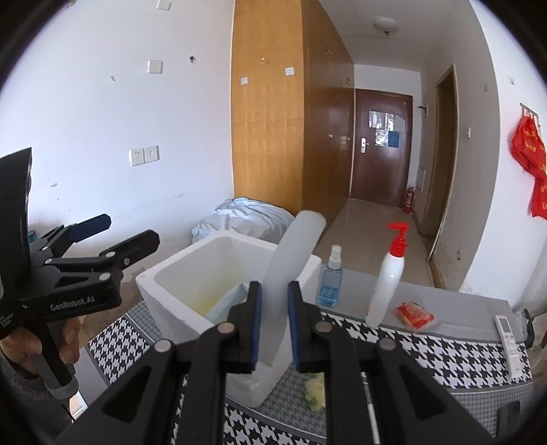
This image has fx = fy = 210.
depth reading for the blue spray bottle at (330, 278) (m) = 0.37
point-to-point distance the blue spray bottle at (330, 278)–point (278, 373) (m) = 0.20
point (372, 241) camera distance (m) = 2.18
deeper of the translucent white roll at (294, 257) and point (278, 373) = point (278, 373)
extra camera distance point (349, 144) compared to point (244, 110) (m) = 1.62
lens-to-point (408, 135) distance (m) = 2.69
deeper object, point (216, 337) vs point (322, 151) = point (322, 151)
